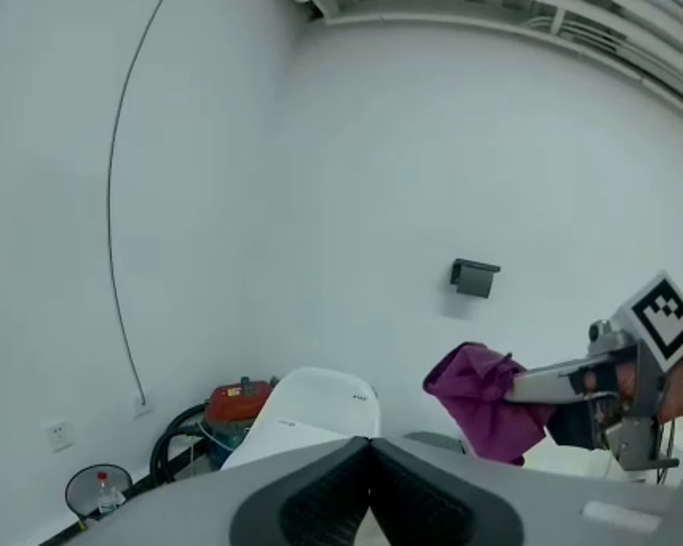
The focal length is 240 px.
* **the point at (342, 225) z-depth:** 113 cm
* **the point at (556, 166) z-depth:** 85 cm
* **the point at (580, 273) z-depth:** 78 cm
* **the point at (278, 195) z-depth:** 124 cm
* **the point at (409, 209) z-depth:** 104 cm
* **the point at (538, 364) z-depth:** 81 cm
